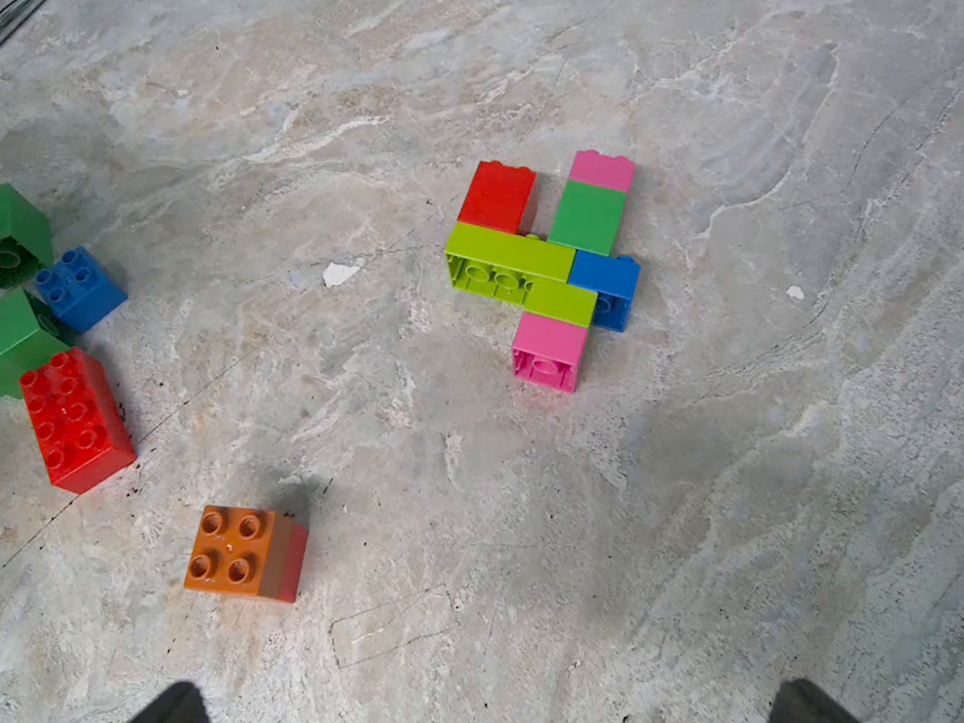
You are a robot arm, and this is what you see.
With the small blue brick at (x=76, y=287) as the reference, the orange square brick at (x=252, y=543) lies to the right in the picture.
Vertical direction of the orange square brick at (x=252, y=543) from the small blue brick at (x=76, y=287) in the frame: down
